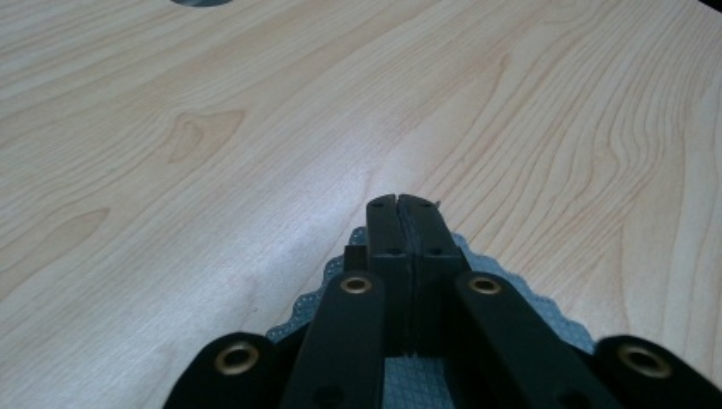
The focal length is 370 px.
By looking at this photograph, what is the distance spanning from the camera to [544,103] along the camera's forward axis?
0.192 m

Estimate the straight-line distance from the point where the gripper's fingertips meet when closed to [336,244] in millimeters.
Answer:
36

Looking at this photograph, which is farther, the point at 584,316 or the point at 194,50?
the point at 194,50

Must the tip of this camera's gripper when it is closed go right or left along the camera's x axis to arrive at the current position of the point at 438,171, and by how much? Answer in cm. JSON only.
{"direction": "right", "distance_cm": 2.5}

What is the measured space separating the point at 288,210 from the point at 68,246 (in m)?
0.078

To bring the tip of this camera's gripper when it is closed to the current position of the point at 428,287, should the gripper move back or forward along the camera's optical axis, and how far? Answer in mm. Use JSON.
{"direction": "back", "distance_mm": 35}

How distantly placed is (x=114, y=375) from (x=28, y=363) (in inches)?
1.02

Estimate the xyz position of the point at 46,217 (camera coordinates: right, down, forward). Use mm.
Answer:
(-115, 5, 134)

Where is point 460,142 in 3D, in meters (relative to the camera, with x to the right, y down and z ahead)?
(0.047, -0.029, 0.174)

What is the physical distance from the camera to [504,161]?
0.171m

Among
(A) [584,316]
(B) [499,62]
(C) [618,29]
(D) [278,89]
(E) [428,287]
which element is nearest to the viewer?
(E) [428,287]

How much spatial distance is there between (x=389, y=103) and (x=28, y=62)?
0.540 feet

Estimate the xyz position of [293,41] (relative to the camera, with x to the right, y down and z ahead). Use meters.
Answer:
(-0.035, -0.085, 0.192)

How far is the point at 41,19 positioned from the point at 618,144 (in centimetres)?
29.1

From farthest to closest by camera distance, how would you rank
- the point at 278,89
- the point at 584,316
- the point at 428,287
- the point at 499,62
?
the point at 499,62, the point at 278,89, the point at 584,316, the point at 428,287

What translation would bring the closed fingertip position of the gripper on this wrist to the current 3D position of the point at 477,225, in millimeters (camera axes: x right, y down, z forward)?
(39, 1, 40)

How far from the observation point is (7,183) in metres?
0.138

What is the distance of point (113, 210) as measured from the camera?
138 millimetres

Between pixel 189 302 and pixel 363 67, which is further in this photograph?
pixel 363 67

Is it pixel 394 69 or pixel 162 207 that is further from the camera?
pixel 394 69

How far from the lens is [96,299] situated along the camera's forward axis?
0.124 meters

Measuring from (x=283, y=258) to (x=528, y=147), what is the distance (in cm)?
12.6

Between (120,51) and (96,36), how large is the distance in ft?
0.051

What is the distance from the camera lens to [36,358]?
11.4cm

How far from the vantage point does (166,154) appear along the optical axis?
15.2 cm

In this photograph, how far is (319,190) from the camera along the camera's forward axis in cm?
15.3

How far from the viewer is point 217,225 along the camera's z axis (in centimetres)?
14.1
